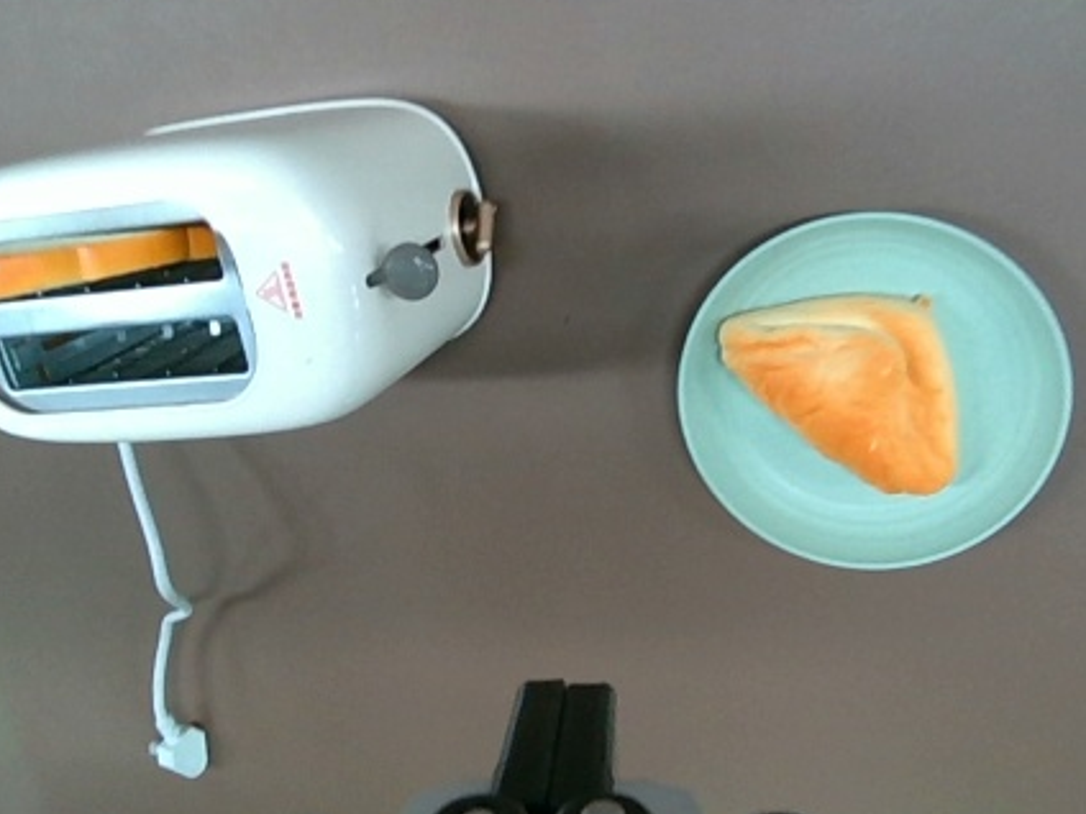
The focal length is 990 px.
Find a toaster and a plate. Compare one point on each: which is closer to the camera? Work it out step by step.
Toaster: pixel (336, 257), depth ~ 39.8 cm
Plate: pixel (787, 492), depth ~ 55.5 cm
Depths: 39.8 < 55.5
Closer: toaster
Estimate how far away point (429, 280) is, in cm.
40.9
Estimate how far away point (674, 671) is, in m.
0.622
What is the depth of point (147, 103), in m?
0.565
